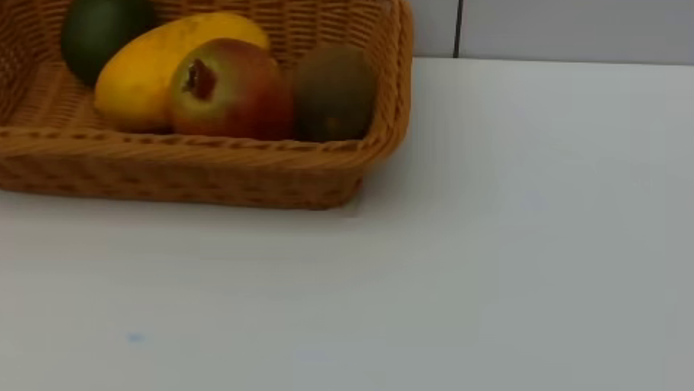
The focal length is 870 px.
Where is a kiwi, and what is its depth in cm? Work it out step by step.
Location: (333, 80)
Endpoints: (295, 93), (375, 93)
Size in the image = 375 - 295 = 80 px
True size ≈ 5.1 cm
Depth = focal length · true size / size in the image = 870 · 5.1 / 80 = 55.5 cm
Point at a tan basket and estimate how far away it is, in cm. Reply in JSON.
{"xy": [3, 105], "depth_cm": 60.5}
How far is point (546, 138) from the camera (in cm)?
61.6
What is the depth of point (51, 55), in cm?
65.8
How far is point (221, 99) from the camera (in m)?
0.513
